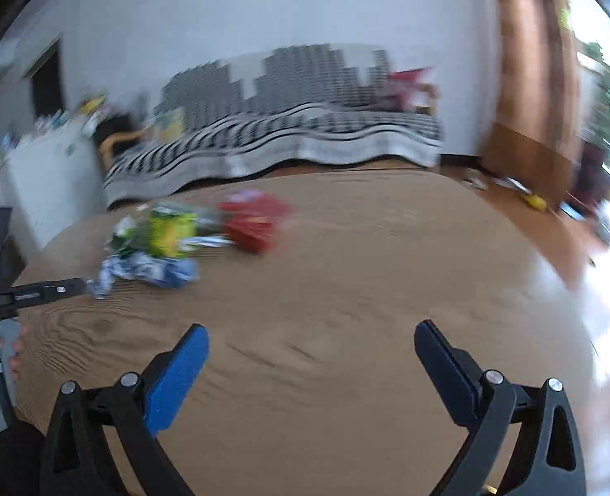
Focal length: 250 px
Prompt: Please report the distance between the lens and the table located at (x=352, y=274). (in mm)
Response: Roughly 256 mm from the viewpoint.

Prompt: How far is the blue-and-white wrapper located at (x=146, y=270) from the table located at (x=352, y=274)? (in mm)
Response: Somewhere around 238 mm.

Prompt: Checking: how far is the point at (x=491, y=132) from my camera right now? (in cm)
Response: The depth is 145.7 cm.

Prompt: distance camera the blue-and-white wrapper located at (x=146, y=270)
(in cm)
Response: It's about 25.7 cm away.

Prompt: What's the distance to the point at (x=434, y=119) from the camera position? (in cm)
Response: Around 92.4 cm.

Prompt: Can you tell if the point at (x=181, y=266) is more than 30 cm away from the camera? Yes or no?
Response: No.

